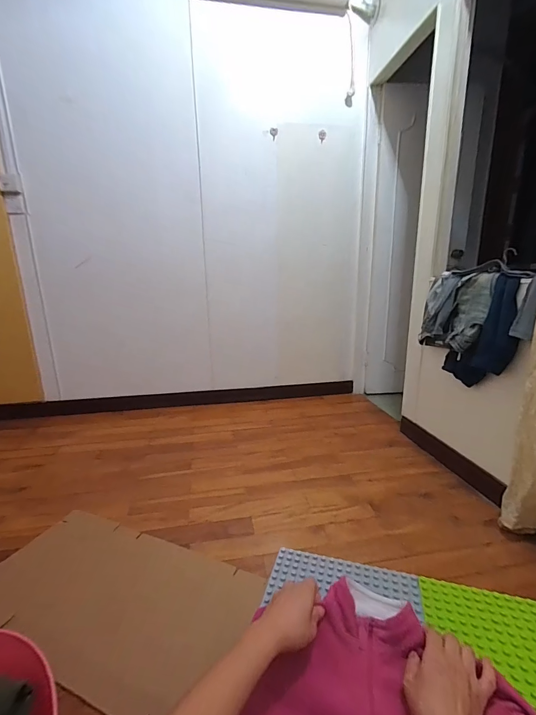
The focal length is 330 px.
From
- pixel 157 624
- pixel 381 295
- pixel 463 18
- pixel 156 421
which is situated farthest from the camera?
pixel 381 295

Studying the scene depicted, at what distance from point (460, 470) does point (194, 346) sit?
1657 millimetres

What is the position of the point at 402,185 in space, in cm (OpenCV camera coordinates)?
(77.6, -99.5, 195.6)

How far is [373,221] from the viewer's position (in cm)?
202.4

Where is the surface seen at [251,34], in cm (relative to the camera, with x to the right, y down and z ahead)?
(-8.3, -163.1, 172.4)

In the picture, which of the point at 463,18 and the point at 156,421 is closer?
the point at 463,18

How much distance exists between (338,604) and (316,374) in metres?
1.847

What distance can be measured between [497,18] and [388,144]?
0.744 meters

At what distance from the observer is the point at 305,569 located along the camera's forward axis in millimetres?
612

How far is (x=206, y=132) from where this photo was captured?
1752 millimetres

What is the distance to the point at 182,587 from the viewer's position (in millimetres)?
973

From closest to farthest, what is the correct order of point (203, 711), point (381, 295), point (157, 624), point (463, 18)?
point (203, 711)
point (157, 624)
point (463, 18)
point (381, 295)

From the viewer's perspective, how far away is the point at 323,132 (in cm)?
187.7

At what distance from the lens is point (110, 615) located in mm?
943

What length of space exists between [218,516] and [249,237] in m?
1.541

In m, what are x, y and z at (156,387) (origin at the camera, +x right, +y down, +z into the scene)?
(-0.748, 0.202, 2.240)

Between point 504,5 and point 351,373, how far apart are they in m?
2.051

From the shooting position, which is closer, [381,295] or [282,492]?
[282,492]

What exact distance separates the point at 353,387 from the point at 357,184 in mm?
1250

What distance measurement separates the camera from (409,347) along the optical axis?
163.6 centimetres

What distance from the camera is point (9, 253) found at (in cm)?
192.4

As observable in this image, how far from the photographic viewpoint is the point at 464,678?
1.296 ft

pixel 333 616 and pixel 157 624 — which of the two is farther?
pixel 157 624
